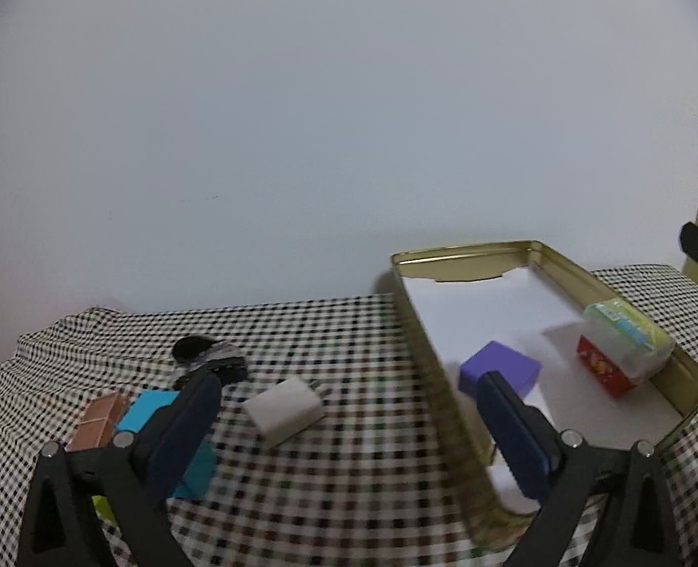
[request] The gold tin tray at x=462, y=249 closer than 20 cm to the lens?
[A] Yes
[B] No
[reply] [B] No
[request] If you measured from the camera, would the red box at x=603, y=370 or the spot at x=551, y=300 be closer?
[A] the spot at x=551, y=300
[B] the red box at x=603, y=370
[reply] [B] the red box at x=603, y=370
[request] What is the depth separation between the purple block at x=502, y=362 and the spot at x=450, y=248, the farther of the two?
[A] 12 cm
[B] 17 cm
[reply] [B] 17 cm
